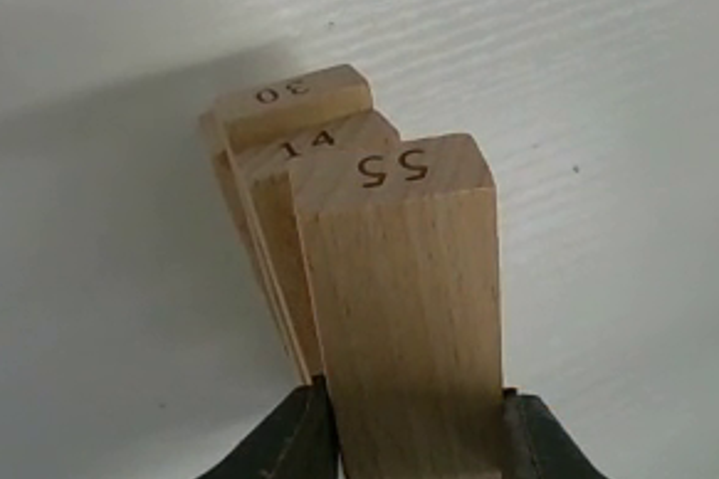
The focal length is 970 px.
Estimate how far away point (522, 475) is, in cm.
10.5
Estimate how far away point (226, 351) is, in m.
0.22
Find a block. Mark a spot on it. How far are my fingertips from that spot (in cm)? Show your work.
Where the fingertips would meet: pixel (417, 408), depth ≈ 14.9 cm
Block: pixel (399, 223), depth ≈ 11.9 cm
Ahead = object depth − fingertip depth = 11.9 − 14.9 = -3.0 cm
Right of the fingertips ≈ -0.1 cm
Down from the fingertips ≈ -2.6 cm
Straight-line distance = √(ahead² + right² + down²) = √((-3.0)² + (-0.1)² + (-2.6)²) = 4.0 cm
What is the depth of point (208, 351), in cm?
21.5
